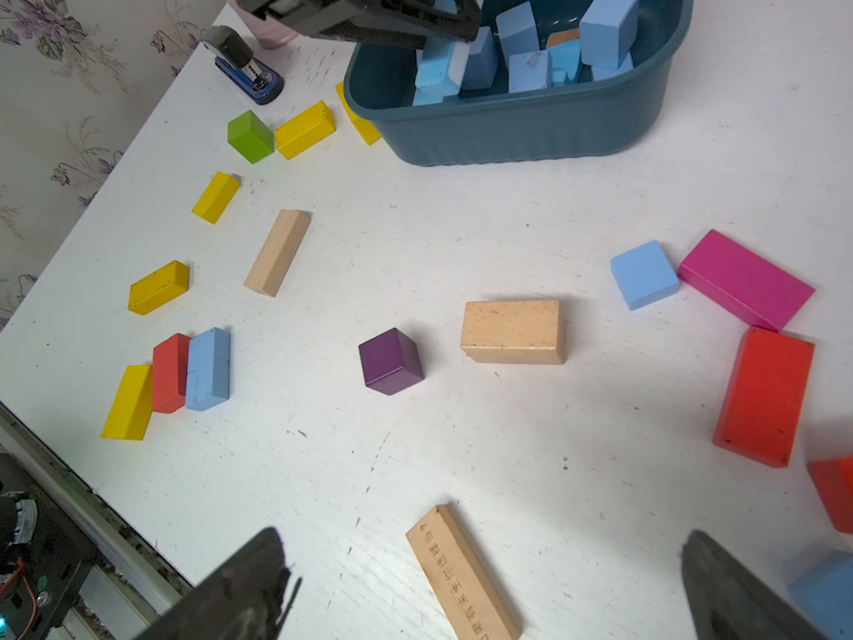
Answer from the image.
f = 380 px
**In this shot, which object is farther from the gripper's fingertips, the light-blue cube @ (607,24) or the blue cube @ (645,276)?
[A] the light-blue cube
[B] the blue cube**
[A]

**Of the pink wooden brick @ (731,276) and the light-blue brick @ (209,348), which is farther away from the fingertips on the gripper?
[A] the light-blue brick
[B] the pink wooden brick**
[A]

